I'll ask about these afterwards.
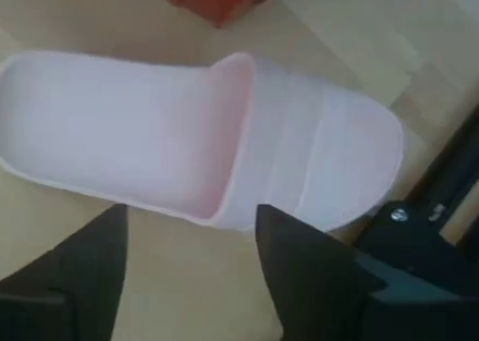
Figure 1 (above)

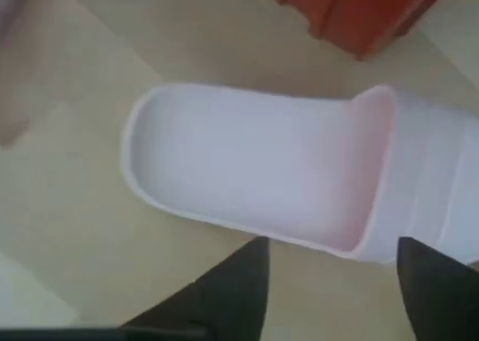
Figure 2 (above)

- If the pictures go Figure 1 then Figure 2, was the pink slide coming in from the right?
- no
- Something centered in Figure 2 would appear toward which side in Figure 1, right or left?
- left
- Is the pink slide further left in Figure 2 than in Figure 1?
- no
